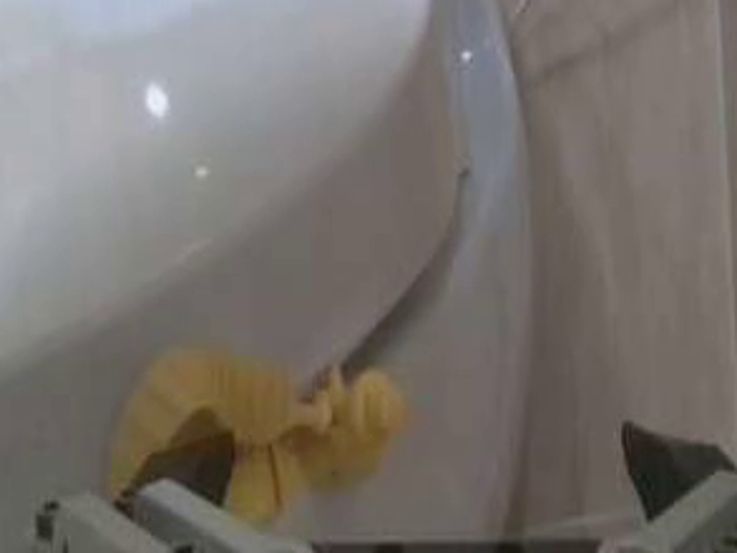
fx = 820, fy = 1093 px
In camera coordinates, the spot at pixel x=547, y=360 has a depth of 841 millimetres.
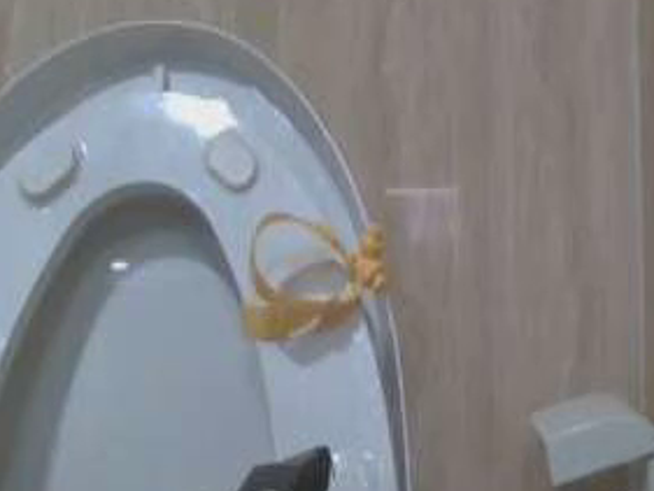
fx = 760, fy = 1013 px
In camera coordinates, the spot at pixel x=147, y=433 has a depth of 597 millimetres.
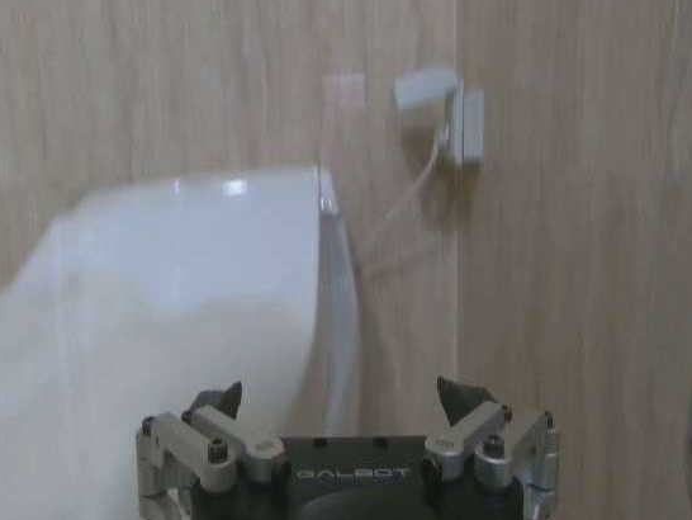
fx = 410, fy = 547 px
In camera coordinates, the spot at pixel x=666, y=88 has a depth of 376 millimetres.
